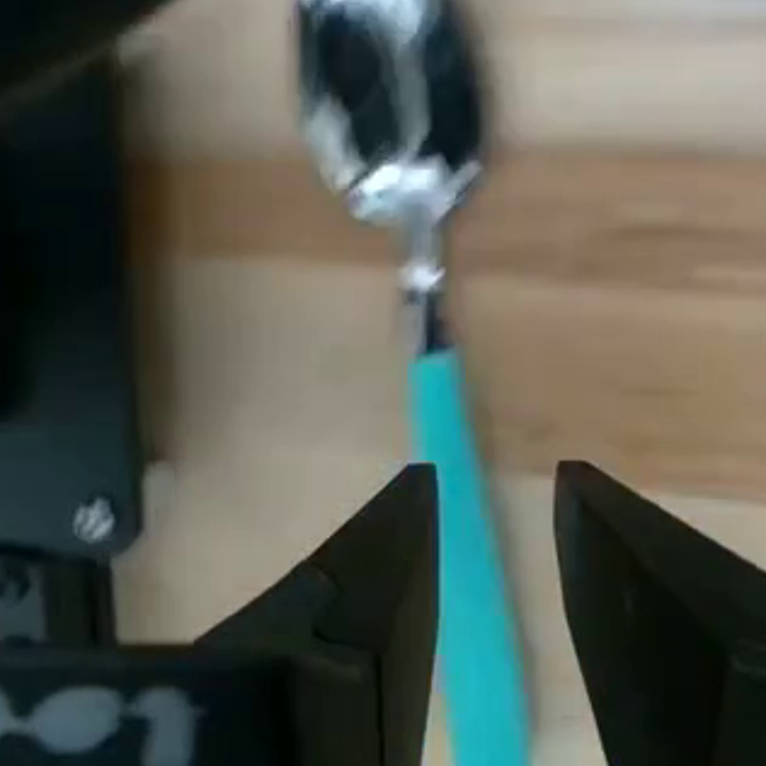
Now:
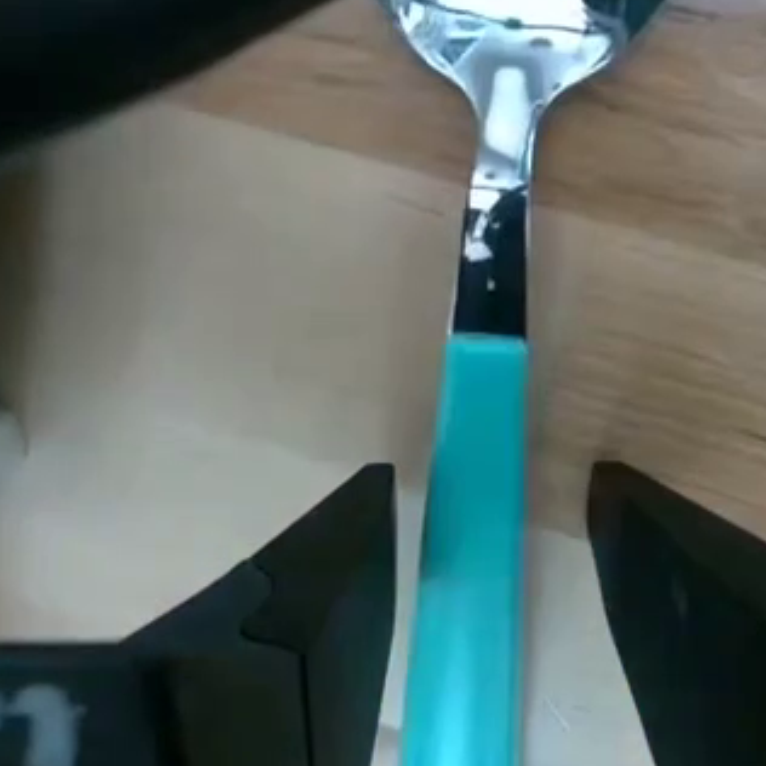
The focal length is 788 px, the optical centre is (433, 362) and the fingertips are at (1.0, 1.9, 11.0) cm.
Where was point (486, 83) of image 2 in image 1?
[401, 221]
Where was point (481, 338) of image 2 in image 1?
[428, 358]
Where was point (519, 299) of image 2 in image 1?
[453, 332]
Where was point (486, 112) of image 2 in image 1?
[408, 237]
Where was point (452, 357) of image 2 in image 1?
[413, 377]
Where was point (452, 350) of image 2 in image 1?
[413, 372]
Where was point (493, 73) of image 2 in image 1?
[403, 215]
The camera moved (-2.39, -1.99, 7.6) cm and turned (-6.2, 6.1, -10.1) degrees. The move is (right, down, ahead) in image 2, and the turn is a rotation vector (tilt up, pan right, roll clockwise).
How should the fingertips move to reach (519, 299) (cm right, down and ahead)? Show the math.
Same point in image 1: (453, 332)
Lens distortion: small
Without the rotation = (453, 332) rotated by (6.2, -6.1, 10.1) degrees = (382, 243)
Shift in x = 382 - 519 = -137 px
Pixels from centre = 382 - 433 = -51 px
Depth = (focal length * move right - pixels from centre * move ahead) / shift = (788 * (-2.39) - (-51) * 7.6) / (-137) = (-1883.32 - (-387.6)) / (-137) = -1495.72 / (-137) = 10.9 cm
Right of the camera = (x - centre x) * depth / focal length = (519 - 433) * 10.9 / 788 = 1.2 cm
Down from the camera = (y - centre y) * depth / focal length = (299 - 362) * 10.9 / 788 = -0.9 cm
Offset = (right, down, depth) - fingertips = (1.2, -0.9, 10.9) - (1.0, 1.9, 11.0) = (0.2, -2.8, -0.1) cm
Between the fingers? no
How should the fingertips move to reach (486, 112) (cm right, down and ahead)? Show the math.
Same point in image 1: (408, 237)
Lens distortion: small
Without the rotation = (408, 237) rotated by (6.2, -6.1, 10.1) degrees = (353, 137)
Shift in x = 353 - 486 = -133 px
Pixels from centre = 353 - 433 = -80 px
Depth = (focal length * move right - pixels from centre * move ahead) / shift = (788 * (-2.39) - (-80) * 7.6) / (-133) = (-1883.32 - (-608)) / (-133) = -1275.32 / (-133) = 9.6 cm
Right of the camera = (x - centre x) * depth / focal length = (486 - 433) * 9.6 / 788 = 0.6 cm
Down from the camera = (y - centre y) * depth / focal length = (112 - 362) * 9.6 / 788 = -3.0 cm
Offset = (right, down, depth) - fingertips = (0.6, -3.0, 9.6) - (1.0, 1.9, 11.0) = (-0.4, -4.9, -1.4) cm
Between the fingers? no
